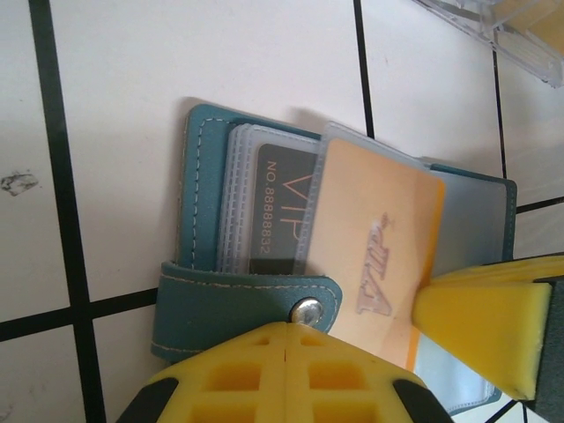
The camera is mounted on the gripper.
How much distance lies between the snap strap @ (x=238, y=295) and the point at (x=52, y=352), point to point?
42 mm

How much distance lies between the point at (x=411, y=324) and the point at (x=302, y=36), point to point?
105 mm

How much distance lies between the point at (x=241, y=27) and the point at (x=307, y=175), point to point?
48 mm

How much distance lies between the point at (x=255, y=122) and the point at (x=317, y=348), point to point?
61 mm

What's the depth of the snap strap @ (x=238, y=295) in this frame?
83 mm

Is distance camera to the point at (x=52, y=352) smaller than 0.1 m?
yes

